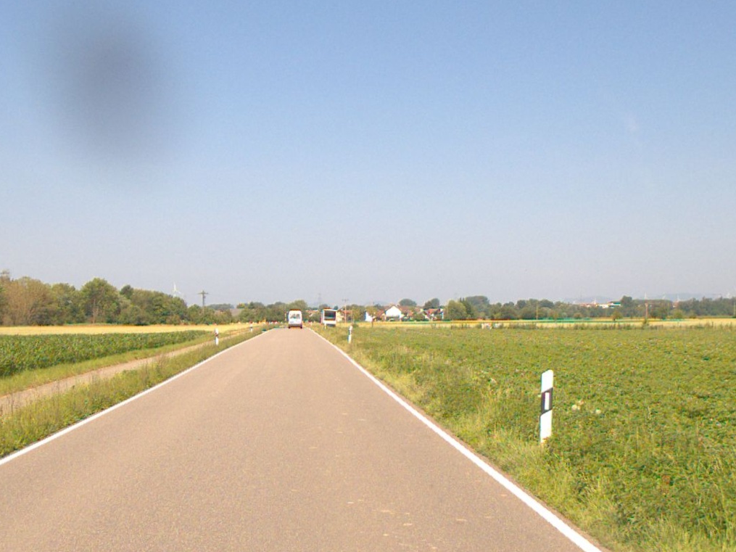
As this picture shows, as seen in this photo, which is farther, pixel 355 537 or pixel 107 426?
pixel 107 426

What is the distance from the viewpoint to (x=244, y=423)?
17417mm

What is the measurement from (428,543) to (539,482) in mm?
3328

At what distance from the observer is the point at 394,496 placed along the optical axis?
1039 cm

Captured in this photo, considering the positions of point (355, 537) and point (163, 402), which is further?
point (163, 402)

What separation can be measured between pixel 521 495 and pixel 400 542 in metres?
2.71

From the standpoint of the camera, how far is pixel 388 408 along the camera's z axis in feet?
67.8

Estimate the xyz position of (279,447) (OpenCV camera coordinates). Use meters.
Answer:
(-1.07, 1.98, 14.09)

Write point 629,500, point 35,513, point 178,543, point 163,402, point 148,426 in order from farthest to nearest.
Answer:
point 163,402 → point 148,426 → point 35,513 → point 629,500 → point 178,543

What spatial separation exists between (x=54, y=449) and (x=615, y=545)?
851cm

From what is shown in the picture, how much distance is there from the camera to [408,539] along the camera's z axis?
8197 millimetres

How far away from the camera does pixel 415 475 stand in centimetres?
1169

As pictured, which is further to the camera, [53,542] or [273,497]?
[273,497]

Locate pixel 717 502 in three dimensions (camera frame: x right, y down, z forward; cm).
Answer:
(235, 145, 792)

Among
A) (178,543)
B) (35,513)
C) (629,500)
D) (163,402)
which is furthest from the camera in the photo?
(163,402)

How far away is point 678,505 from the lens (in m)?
8.09

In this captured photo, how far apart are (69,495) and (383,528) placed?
133 inches

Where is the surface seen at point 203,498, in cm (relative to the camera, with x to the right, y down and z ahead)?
(-142, 183, 998)

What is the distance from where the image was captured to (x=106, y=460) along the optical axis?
43.6 ft

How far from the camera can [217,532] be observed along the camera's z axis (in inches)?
329

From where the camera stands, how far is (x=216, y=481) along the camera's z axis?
11.1m

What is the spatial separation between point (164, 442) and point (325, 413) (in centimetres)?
468

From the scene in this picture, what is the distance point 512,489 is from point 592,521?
1.80m
